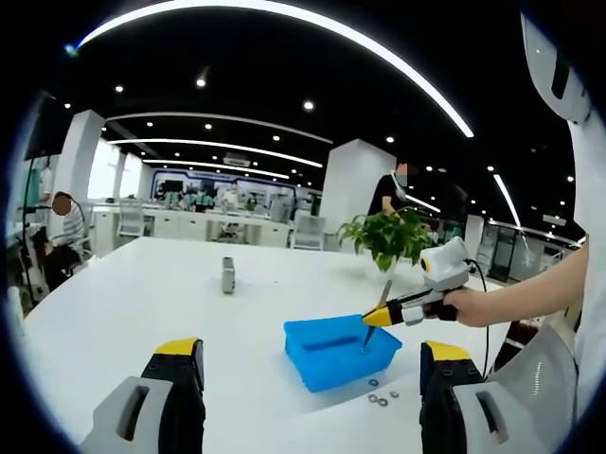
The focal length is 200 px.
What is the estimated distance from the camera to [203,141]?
12.595 ft

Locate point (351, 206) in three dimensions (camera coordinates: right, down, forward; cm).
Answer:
(62.1, -63.9, 316.0)

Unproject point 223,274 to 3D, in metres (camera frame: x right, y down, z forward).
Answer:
(-0.221, 0.071, 0.456)

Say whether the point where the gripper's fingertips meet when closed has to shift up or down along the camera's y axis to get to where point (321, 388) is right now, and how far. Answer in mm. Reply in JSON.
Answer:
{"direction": "down", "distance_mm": 134}

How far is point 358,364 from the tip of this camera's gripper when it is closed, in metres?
0.170

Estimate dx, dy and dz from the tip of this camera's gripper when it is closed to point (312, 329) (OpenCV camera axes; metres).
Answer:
(-0.004, 0.085, 0.207)

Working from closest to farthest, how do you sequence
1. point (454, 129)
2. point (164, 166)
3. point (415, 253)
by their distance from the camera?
point (415, 253)
point (454, 129)
point (164, 166)

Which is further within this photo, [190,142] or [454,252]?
[190,142]

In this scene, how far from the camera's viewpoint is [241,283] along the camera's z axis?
1.831ft

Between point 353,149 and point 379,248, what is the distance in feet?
9.788

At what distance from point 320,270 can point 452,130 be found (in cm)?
294.6

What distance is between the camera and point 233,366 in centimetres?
23.6

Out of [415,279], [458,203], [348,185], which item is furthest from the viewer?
[348,185]

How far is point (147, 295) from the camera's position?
33.4 cm

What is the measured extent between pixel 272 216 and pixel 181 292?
10.555ft

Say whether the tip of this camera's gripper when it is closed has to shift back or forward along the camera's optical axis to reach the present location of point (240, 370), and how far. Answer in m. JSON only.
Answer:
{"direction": "forward", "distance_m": 0.118}

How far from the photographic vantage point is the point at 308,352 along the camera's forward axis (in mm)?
303

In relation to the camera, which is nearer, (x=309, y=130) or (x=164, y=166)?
(x=309, y=130)

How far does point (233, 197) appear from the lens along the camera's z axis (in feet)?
16.050

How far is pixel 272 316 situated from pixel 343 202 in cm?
305.7

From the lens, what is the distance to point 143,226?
6.463 feet

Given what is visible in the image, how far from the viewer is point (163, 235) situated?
6.845ft

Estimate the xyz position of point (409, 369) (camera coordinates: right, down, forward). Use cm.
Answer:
(17.0, 21.9, 27.4)

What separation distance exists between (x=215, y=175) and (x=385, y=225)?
5498 mm

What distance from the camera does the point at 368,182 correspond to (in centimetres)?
320.3

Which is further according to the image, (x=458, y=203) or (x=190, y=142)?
(x=190, y=142)

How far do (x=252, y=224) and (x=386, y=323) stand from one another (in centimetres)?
274.6
